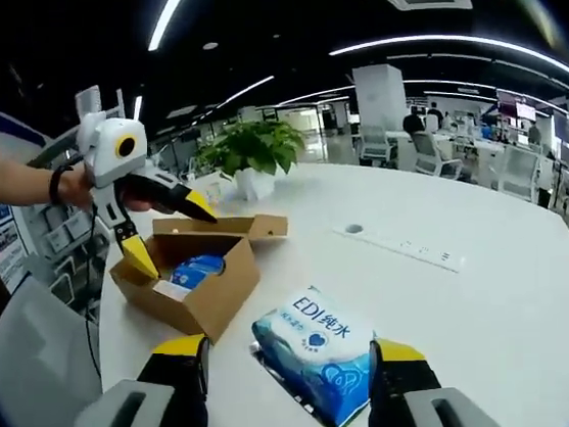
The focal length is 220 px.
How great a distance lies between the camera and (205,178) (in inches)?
67.96

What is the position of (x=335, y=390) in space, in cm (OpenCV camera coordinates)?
(4.1, 13.9, 12.5)

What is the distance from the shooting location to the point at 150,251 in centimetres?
44.1

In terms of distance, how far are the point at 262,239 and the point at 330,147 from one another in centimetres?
527.4

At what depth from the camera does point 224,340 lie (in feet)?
0.83

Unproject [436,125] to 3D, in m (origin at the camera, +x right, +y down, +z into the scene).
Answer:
(3.601, -2.281, 3.964)

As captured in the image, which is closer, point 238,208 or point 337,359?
point 337,359

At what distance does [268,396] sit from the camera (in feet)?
0.56

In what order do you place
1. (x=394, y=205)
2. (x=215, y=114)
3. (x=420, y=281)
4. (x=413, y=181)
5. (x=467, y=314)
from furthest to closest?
1. (x=215, y=114)
2. (x=413, y=181)
3. (x=394, y=205)
4. (x=420, y=281)
5. (x=467, y=314)

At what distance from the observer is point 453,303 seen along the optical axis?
220 millimetres

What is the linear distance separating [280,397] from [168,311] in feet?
0.63

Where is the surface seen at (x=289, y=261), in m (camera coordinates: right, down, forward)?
(0.010, 0.091, 0.408)

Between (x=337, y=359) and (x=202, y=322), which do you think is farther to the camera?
(x=202, y=322)

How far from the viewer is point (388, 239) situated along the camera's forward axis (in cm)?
40.8

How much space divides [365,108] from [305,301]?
5942 mm

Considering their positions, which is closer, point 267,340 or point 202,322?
point 267,340

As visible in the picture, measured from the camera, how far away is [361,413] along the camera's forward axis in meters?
0.13

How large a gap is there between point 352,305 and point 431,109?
6.47 meters

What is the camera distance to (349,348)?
0.493ft

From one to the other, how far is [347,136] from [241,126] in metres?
5.32

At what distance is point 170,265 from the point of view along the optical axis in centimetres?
47.6

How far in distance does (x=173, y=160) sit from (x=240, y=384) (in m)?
6.36

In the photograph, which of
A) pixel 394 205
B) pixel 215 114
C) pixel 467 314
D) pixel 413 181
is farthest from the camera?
pixel 215 114
